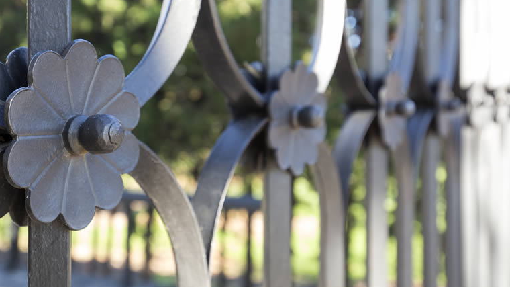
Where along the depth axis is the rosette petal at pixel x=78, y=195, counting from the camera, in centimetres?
Estimated at 43.5 cm.

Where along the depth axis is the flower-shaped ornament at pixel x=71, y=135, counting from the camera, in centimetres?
Estimated at 42.4 cm.

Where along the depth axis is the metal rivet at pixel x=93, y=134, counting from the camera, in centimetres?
Estimated at 41.8 cm.

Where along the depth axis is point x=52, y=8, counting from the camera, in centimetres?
Estimated at 43.6 cm.

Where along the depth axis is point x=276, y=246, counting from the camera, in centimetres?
Estimated at 58.9 cm.

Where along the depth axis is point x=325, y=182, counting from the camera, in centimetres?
Estimated at 63.4 cm.

